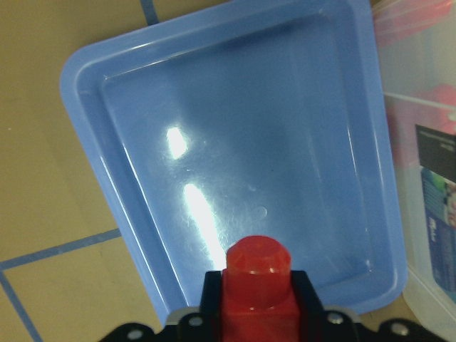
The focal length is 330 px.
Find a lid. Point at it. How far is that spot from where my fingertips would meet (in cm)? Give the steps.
Where the fingertips would meet: at (255, 290), depth ~ 16.0 cm
Lid: at (230, 122), depth ~ 31.5 cm
Forward = object depth - fingertip depth = 31.5 - 16.0 = 15.5 cm
Right of the fingertips ~ -1.2 cm
Down from the fingertips ~ -10.5 cm
Total distance = sqrt(forward**2 + right**2 + down**2) = sqrt(15.5**2 + (-1.2)**2 + (-10.5)**2) = 18.8 cm
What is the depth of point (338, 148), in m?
0.329
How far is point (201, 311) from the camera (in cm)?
11.9
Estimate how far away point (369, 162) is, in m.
0.320
